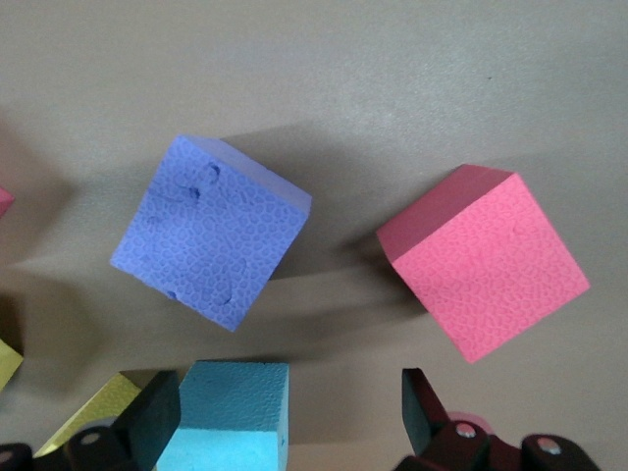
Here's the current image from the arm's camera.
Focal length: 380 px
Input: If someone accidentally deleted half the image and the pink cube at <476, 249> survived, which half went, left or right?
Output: left
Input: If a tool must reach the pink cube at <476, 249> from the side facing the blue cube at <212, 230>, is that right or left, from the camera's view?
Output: left
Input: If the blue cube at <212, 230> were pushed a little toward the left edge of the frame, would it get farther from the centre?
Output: yes
